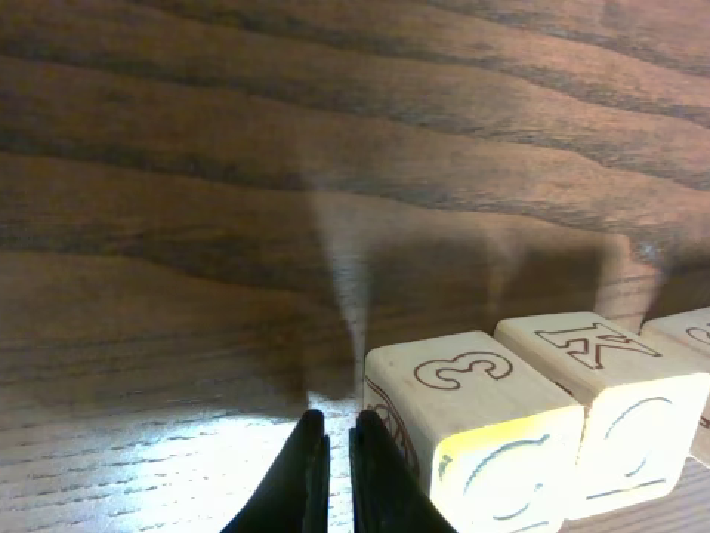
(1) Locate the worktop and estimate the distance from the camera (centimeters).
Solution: (157,178), 7.7 cm
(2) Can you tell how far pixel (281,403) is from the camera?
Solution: 9.8 cm.
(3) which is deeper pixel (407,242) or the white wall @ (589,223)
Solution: I can't answer that: there isn't a white wall in the photo.
